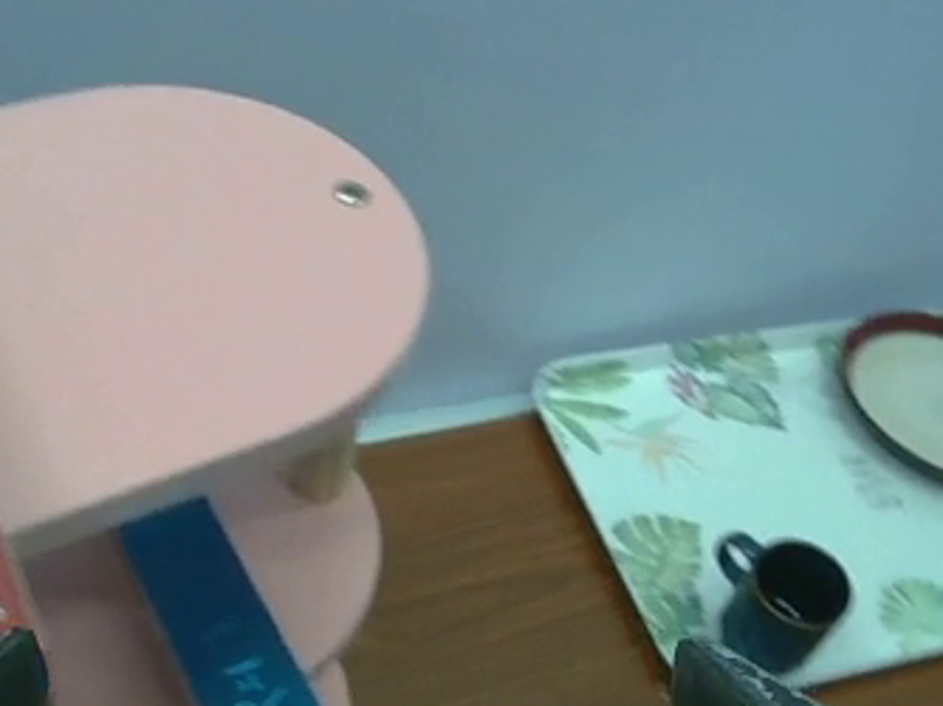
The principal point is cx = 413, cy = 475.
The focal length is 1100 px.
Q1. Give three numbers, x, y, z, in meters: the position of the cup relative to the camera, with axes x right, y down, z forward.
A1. (0.244, 0.074, 0.702)

